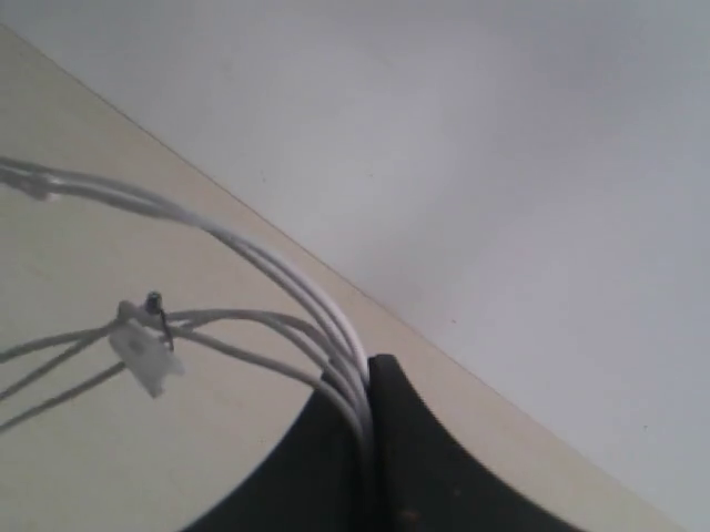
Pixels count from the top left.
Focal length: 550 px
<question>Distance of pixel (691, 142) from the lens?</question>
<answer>From where the picture was taken, pixel (691, 142) is about 16.3 inches away.</answer>
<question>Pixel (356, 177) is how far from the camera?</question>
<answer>The distance between the lens and pixel (356, 177) is 21.0 inches.</answer>
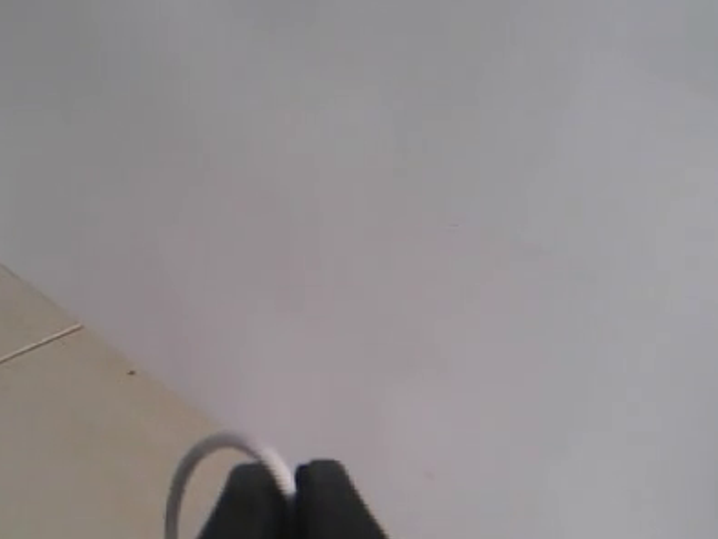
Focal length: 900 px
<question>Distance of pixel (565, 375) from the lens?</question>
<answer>From where the picture was taken, pixel (565, 375) is about 25.0 inches away.</answer>
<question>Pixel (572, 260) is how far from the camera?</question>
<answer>The distance between the lens and pixel (572, 260) is 23.6 inches.</answer>
